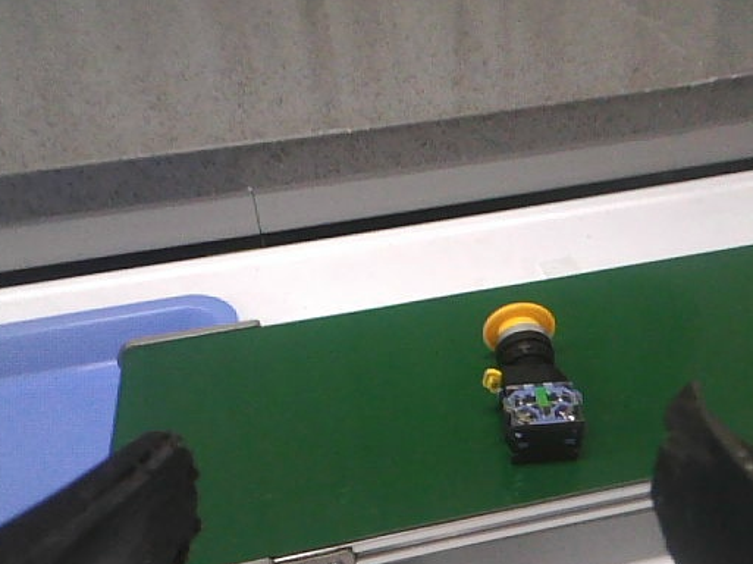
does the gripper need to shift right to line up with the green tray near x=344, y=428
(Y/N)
N.
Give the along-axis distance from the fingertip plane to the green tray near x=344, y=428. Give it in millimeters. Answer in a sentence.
Counting only the direction the gripper points, the green tray near x=344, y=428 is ahead of the jaw tips by 219mm.
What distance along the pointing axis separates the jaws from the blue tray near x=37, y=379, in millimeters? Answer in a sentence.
Depth-wise, along the approach, the blue tray near x=37, y=379 lies in front of the fingers by 332mm.
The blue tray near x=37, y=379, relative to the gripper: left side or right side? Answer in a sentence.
Measured against the claw, the blue tray near x=37, y=379 lies left.
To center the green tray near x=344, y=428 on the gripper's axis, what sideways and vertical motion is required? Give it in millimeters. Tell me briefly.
You'd move 37mm left and 109mm down.
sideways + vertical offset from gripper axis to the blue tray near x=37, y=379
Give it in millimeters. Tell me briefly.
Move 245mm left and 135mm down.
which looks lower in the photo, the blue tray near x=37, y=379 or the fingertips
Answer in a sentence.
The fingertips are lower in the photo.
